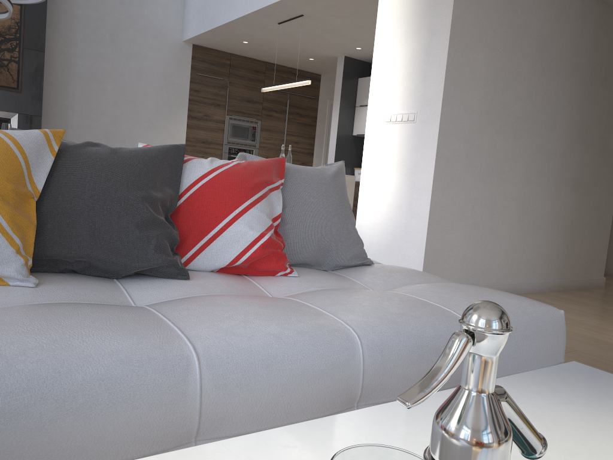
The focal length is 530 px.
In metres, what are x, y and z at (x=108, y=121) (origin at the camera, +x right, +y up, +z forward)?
(-2.59, 1.41, 6.92)

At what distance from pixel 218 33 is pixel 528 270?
4.71 meters

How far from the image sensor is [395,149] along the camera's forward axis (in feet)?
12.8

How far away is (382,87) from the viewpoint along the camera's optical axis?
4.02m

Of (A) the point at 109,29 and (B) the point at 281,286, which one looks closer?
(B) the point at 281,286

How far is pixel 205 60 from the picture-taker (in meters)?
7.57

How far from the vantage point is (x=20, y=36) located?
19.5ft

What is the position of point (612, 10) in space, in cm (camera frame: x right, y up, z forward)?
(265, 190, 460)

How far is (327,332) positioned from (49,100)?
6.42 m

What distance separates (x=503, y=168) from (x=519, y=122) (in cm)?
39

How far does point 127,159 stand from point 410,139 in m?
2.56

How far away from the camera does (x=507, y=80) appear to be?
3.91 meters

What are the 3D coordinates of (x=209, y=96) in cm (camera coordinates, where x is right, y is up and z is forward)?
(-141, 192, 767)

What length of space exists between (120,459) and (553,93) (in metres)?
4.32

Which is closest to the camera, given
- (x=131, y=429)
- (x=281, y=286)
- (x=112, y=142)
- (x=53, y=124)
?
(x=131, y=429)

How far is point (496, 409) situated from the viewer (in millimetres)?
228

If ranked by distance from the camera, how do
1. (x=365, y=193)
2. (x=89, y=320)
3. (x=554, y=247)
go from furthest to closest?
(x=554, y=247)
(x=365, y=193)
(x=89, y=320)

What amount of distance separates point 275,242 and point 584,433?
1.15m

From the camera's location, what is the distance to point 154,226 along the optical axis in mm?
1536

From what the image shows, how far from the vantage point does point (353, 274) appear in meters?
1.98

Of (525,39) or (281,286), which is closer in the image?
(281,286)

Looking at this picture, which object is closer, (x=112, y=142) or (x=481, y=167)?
(x=481, y=167)

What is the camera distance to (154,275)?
5.00 ft
